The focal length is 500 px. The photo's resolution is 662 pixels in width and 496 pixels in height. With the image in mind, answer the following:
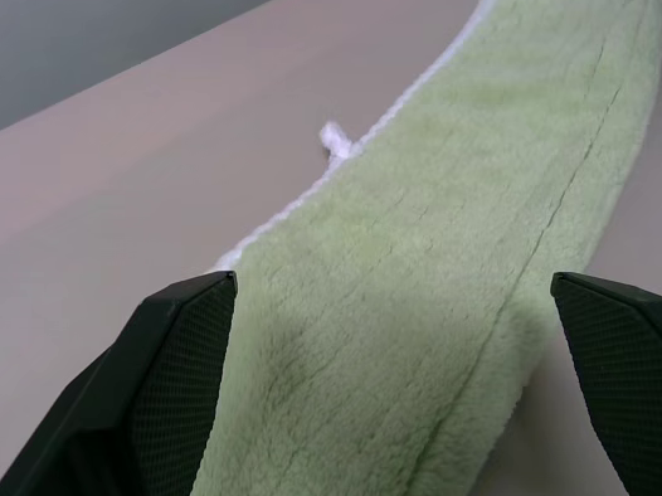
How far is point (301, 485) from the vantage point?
105 millimetres

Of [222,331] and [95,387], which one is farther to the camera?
[222,331]

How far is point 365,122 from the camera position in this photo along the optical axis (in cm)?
24.2

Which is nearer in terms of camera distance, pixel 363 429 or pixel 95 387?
pixel 95 387

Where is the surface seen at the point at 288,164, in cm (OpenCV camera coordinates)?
(-2.0, -3.9, 23.2)

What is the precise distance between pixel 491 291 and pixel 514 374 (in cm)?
2.6

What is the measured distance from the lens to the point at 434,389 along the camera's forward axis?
4.59 inches

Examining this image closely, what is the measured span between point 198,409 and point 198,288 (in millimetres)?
20

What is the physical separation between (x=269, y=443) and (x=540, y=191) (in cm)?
11.9

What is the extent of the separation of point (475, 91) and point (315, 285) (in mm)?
128

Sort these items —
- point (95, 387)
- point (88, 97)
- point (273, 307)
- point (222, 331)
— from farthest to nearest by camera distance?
point (88, 97), point (273, 307), point (222, 331), point (95, 387)

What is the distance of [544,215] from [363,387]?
8.5 cm

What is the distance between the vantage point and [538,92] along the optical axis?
209 millimetres

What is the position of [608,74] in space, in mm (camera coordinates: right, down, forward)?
(119, -74, 207)

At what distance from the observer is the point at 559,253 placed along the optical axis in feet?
0.479

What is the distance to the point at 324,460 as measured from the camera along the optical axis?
10.8 centimetres

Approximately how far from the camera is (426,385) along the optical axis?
4.63 inches

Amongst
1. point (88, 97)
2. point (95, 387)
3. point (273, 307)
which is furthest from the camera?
point (88, 97)

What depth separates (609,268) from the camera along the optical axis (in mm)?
149

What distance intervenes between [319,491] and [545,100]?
0.582 ft

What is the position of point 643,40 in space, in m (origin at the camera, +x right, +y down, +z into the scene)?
(0.143, -0.095, 0.221)

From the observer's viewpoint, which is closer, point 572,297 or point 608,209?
point 572,297

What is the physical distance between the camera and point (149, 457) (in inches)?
2.49
